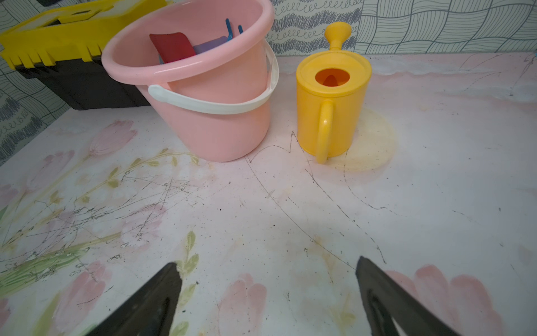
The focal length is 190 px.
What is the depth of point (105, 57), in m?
0.216
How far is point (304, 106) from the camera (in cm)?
25.9
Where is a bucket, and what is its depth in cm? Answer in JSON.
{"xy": [207, 92], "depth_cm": 20.8}
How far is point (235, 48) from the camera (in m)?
0.184
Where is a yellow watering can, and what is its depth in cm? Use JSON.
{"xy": [332, 72], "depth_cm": 25.0}
